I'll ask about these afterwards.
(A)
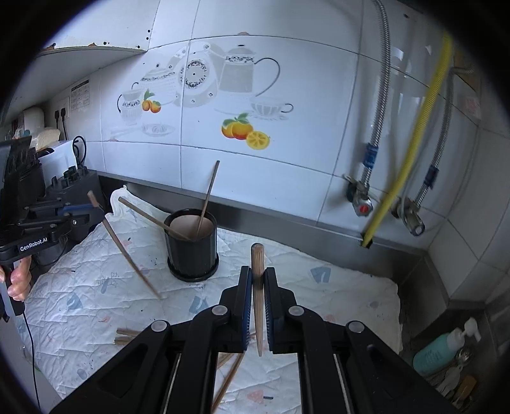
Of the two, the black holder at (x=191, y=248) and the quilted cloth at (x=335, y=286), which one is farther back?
The quilted cloth sits farther back.
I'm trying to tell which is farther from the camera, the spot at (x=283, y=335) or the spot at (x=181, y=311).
The spot at (x=181, y=311), I'd say.
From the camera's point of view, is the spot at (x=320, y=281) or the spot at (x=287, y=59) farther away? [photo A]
Probably the spot at (x=320, y=281).
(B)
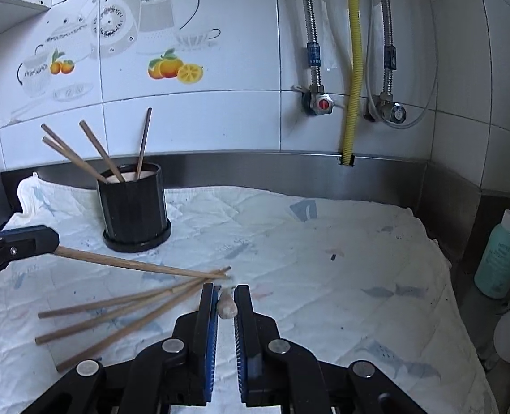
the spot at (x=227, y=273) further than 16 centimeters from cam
Yes.
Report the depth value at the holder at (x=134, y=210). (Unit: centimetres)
Roughly 36.0 centimeters.
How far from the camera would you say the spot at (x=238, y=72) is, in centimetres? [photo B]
The depth is 43.5 centimeters.
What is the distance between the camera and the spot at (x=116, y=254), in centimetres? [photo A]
Roughly 37.6 centimeters from the viewpoint.
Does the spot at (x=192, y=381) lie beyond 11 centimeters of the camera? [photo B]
No.
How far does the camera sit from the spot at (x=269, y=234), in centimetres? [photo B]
Somewhere near 43.2 centimeters.
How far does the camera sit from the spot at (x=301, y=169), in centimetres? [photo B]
I'd estimate 47.6 centimeters.
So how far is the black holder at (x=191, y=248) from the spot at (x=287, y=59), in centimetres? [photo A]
They're about 37.8 centimeters apart.
